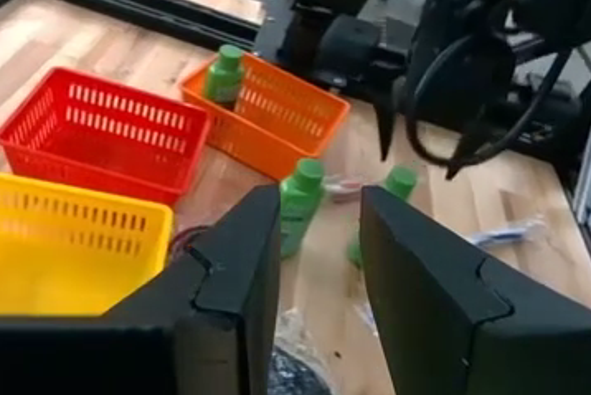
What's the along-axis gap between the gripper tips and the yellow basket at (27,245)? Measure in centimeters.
~24.4 centimeters
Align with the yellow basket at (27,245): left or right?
Left
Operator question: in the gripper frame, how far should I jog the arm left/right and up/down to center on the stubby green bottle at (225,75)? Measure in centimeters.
Left by 5.5 centimeters, down by 7.4 centimeters
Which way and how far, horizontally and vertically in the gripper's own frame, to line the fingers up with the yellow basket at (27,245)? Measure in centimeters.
Left by 19.2 centimeters, down by 16.3 centimeters
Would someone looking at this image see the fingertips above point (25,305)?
Yes
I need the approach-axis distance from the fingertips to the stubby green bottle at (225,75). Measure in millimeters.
~398 millimeters
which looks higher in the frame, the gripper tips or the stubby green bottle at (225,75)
The stubby green bottle at (225,75)
